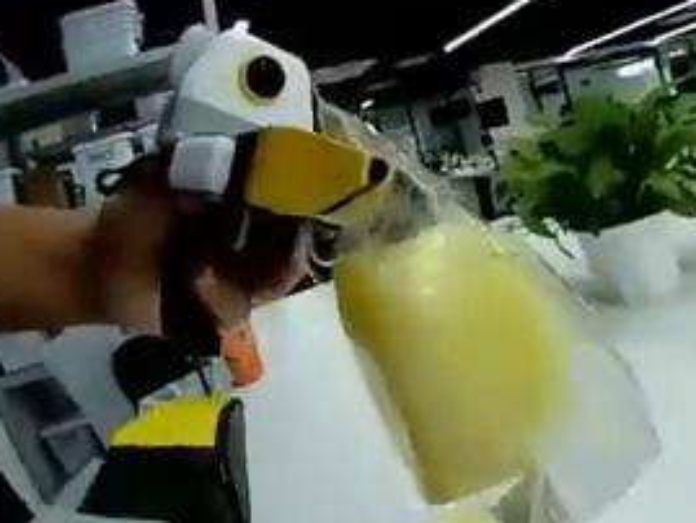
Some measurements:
- d(the yellow silicone block seen at (451, 353), point (236, 216)) (cm): 11.0
- greater camera distance (point (236, 216), the yellow silicone block seen at (451, 353)): point (236, 216)
- camera depth of point (575, 280) (cm): 94.2
- point (542, 389) depth from viewpoint (cm): 11.9
